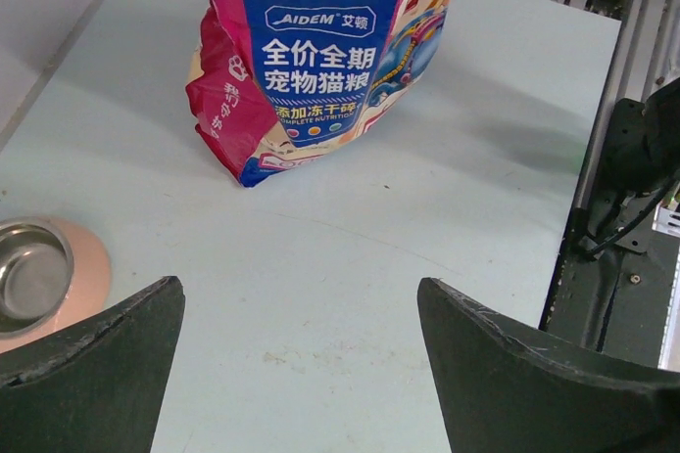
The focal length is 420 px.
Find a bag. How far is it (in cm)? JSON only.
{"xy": [304, 67], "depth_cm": 31.7}
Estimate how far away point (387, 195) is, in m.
0.521
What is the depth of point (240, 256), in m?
0.504
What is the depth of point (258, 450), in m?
0.443
